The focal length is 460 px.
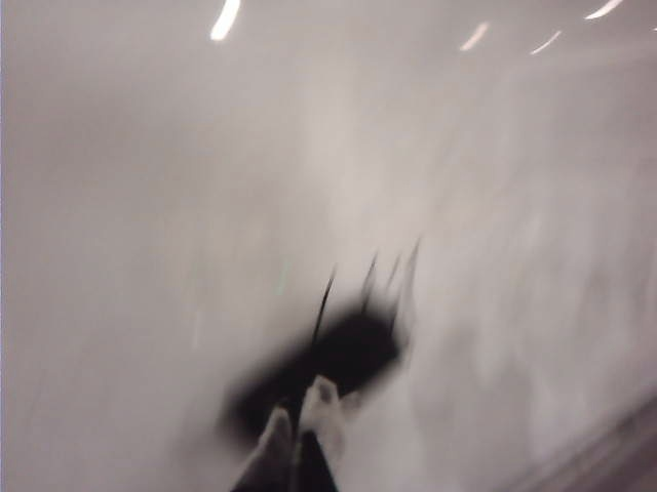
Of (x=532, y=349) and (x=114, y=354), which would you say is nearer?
(x=114, y=354)

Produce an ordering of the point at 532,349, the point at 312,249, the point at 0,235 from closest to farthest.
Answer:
the point at 0,235 < the point at 312,249 < the point at 532,349

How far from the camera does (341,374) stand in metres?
0.337

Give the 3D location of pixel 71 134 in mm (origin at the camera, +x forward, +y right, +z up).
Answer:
(226, -128, 54)

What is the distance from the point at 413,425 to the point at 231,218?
0.238 m

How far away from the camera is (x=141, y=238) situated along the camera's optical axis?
0.245 m

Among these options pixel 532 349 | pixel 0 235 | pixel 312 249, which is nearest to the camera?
pixel 0 235

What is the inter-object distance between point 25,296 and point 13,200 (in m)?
0.045

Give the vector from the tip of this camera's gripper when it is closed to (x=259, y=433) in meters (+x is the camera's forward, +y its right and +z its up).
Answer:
(0.209, -0.041, -0.083)

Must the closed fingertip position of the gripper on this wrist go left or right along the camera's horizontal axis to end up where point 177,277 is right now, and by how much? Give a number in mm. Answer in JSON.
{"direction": "left", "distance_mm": 79}

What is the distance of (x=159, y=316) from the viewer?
25.5 cm

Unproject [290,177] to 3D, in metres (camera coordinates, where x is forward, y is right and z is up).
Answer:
(0.293, -0.030, 0.044)

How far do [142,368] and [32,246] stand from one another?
0.084 meters

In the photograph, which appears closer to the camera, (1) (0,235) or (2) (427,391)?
(1) (0,235)

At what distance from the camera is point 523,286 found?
44.1 centimetres

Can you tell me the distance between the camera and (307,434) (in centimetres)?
8.8

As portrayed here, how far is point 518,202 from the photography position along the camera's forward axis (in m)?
0.423

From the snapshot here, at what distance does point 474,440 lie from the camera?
17.29 inches

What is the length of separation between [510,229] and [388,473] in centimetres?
23.5

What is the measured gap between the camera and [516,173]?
41.6 centimetres

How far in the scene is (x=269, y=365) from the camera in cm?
30.1

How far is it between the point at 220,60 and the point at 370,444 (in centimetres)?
29.3

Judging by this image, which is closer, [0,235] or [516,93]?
[0,235]

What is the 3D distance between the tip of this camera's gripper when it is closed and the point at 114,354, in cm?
18.5

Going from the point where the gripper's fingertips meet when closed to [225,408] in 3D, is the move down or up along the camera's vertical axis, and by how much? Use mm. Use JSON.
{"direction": "down", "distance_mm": 61}

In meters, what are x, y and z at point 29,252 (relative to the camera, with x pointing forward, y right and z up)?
(0.218, -0.144, -0.003)

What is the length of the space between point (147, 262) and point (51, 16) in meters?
0.125
